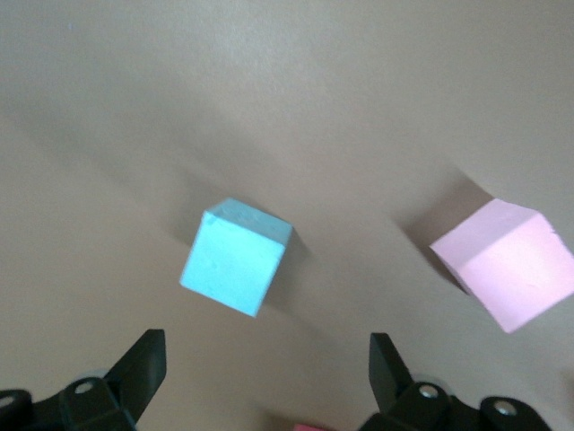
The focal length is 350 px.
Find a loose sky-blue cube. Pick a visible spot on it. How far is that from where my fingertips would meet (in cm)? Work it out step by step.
Where the fingertips would meet: at (268, 350), depth ≈ 16.4 cm
Loose sky-blue cube: at (236, 255), depth ≈ 24.1 cm
Ahead = object depth - fingertip depth = 24.1 - 16.4 = 7.7 cm
Right of the fingertips ≈ -2.7 cm
Down from the fingertips ≈ -3.7 cm
Straight-line distance = √(ahead² + right² + down²) = √(7.7² + (-2.7)² + (-3.7)²) = 9.0 cm
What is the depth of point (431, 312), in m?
0.30
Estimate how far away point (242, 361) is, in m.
0.33
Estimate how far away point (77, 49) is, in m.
0.28
